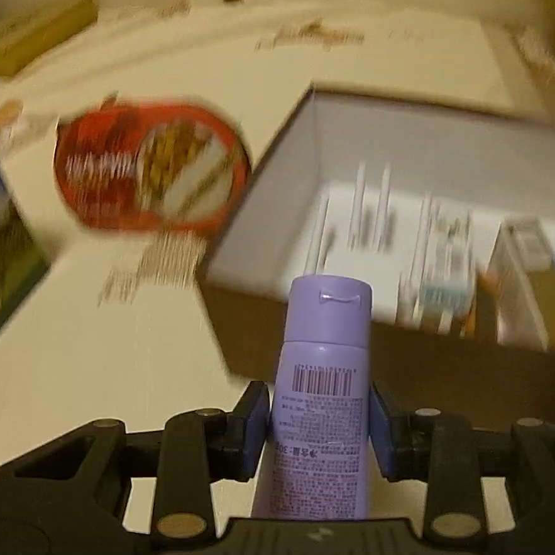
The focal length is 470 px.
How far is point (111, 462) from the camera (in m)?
0.080
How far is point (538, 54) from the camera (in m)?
0.729
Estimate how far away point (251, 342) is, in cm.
28.9
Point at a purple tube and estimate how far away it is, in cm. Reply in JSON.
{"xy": [318, 444], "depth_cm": 13.1}
